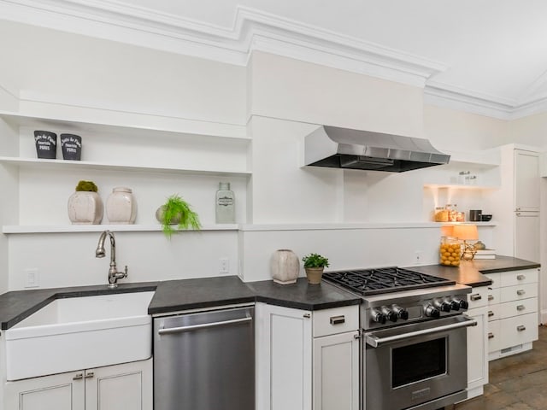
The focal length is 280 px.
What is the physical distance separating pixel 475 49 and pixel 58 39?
3.58m

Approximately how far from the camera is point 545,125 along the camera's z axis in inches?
142

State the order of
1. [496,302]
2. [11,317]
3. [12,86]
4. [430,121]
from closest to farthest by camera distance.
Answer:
1. [11,317]
2. [12,86]
3. [496,302]
4. [430,121]

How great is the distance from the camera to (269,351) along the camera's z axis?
5.74 feet

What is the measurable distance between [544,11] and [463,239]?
2127 mm

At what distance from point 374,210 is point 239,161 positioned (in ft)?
4.50

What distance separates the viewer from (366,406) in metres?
1.73

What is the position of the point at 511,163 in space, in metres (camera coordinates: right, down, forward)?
(2.93, -0.51, 3.43)

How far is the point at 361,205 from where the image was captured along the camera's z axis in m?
2.57

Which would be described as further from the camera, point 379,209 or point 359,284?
point 379,209

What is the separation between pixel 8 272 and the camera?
74.6 inches

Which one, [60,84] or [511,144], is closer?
[60,84]

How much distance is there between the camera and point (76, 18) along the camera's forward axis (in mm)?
2057

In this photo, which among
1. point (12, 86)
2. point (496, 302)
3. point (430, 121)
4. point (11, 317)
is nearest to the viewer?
point (11, 317)

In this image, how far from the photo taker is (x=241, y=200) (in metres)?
2.48

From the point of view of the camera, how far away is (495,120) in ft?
12.6

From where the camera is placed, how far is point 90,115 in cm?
207

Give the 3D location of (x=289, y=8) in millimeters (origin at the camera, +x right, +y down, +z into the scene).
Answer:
(120, -1490, 2115)

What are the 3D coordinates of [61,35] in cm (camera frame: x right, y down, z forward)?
(-156, -125, 205)

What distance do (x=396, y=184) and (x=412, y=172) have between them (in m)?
0.25

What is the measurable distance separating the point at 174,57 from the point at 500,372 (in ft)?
13.2

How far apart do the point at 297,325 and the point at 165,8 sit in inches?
95.6
